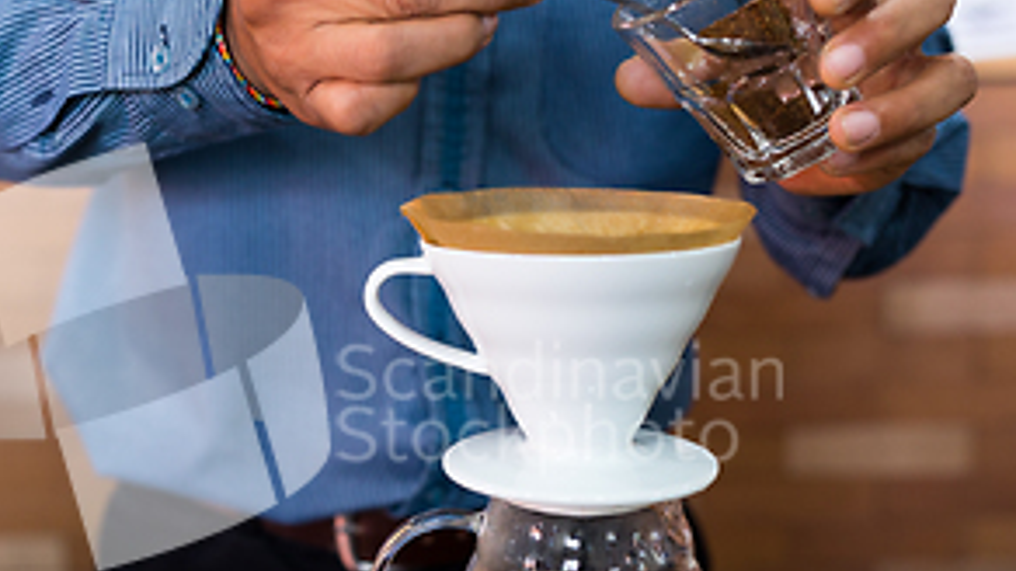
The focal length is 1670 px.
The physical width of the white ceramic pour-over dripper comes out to 0.134m.
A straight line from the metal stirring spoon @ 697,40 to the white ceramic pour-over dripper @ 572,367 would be 0.175m long.
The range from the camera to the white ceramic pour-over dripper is 0.619m.
